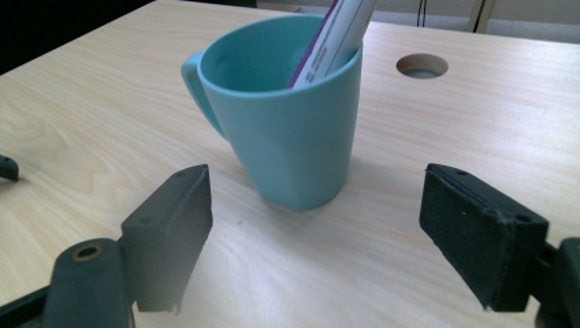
Is the surface at [287, 295] nearer the camera than the teal mug seen at [290, 116], or is it the reverse?
a. the teal mug seen at [290, 116] b. the surface at [287, 295]
Answer: a.
Is the surface at [382, 73] nearer the camera than the surface at [318, 185], or is it the reverse?
a. the surface at [318, 185] b. the surface at [382, 73]
Answer: a.
Is the surface at [447, 73] nearer the camera than the surface at [227, 208], or is it the reverse?
a. the surface at [447, 73] b. the surface at [227, 208]
Answer: b.
Let me know the depth of the surface at [305, 182].
a. 49.4 cm b. 29.9 cm c. 81.7 cm d. 18.1 cm
Answer: d.
Estimate the true distance between the surface at [305, 182] and the teal mug seen at [290, 116].
a. 48.9 cm b. 11.6 cm c. 23.8 cm d. 5.6 cm
Answer: d.
How far does the camera sit from the surface at [553, 201]?
a. 4.0 cm b. 8.6 cm c. 18.4 cm
Answer: c.
Quick check: how far is the surface at [318, 185] from the surface at [447, 73]?
a. 19.9 cm b. 4.2 cm c. 1.9 cm d. 9.1 cm
Answer: a.
